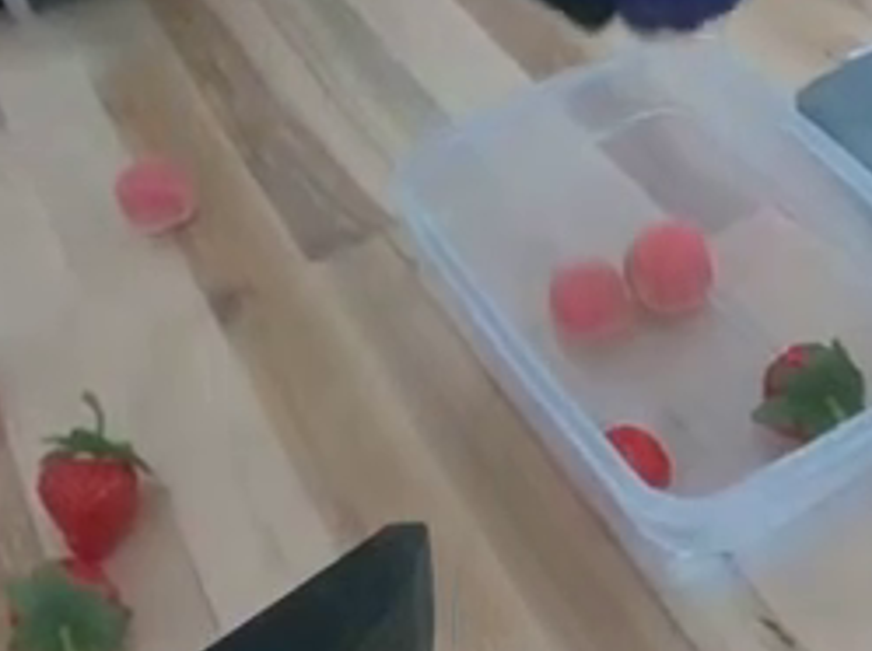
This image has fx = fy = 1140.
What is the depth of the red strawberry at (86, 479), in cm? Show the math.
Actual size ≈ 4.1 cm
Edge pixels: (55, 439), (126, 530)
Size in the image = √((126 − 55)² + (530 − 439)²) = 115 px
Distance from the camera = focal length × actual size / size in the image = 1140 × 4.1 / 115 = 40.6 cm
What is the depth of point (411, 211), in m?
0.35
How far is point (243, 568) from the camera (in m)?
0.38
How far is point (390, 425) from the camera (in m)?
0.41
